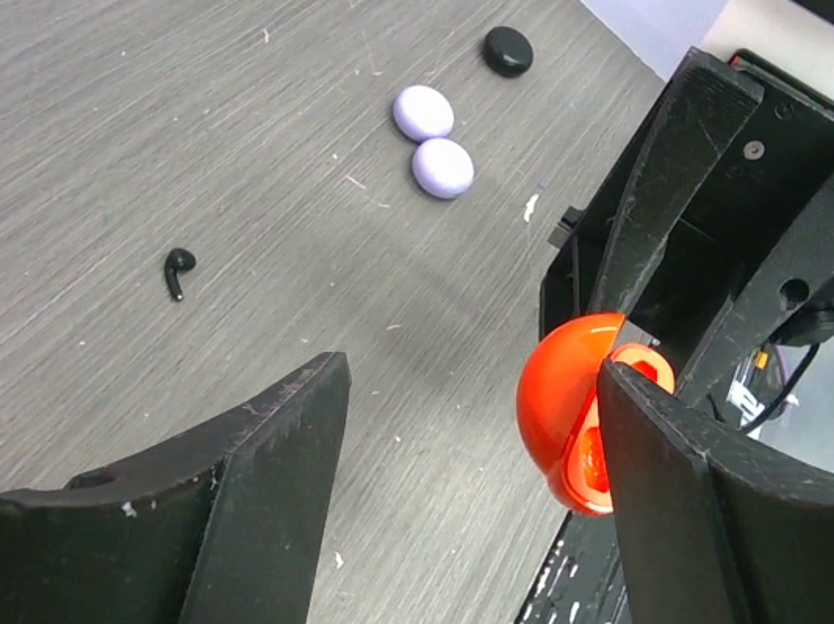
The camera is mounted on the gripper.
Does the black earbud appear on the right-hand side relative to the gripper?
Answer: no
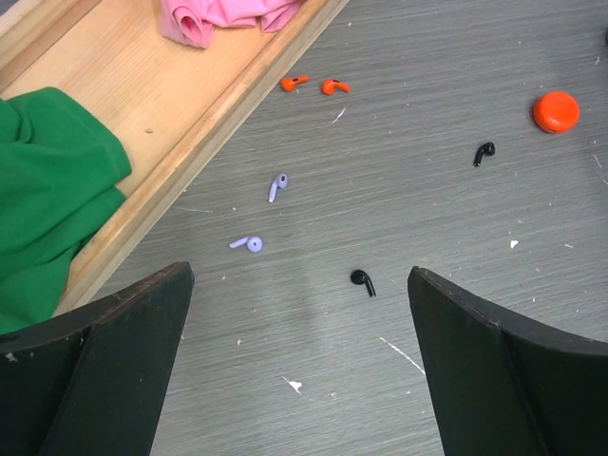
Does the black earbud at pixel (359,277) appear on the right-hand side relative to the gripper?
Answer: yes
